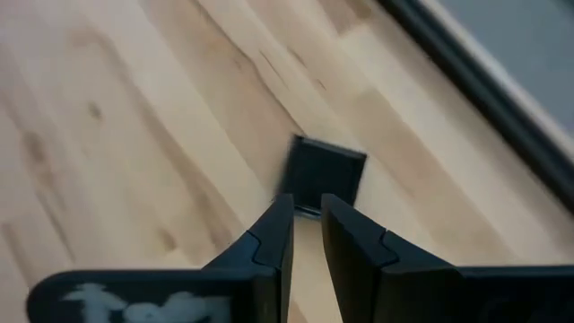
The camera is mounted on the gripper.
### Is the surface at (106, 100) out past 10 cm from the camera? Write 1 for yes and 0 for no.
1

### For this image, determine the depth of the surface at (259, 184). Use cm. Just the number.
25.0

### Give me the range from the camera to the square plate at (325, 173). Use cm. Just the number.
23.5

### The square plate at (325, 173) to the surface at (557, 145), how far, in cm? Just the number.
18.1

